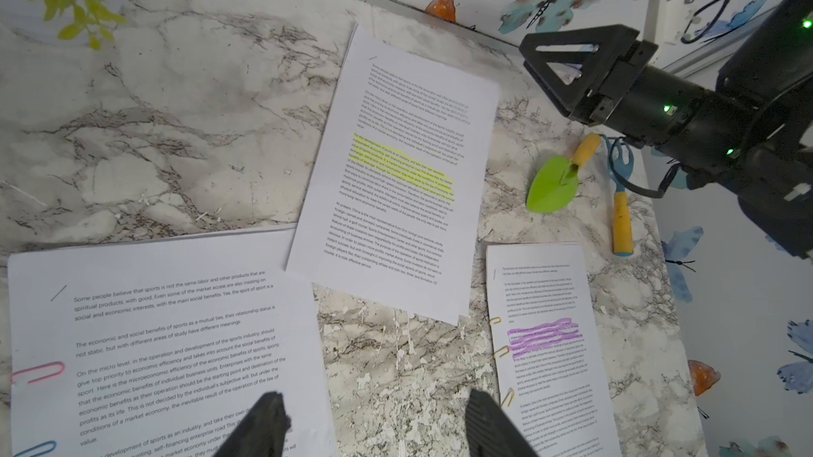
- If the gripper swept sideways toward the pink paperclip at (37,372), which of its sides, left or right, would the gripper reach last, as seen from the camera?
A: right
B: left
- B
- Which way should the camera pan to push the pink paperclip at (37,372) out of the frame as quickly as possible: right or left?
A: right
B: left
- A
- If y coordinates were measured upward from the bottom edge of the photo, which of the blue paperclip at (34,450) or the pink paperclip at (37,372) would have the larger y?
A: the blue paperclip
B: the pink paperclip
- B
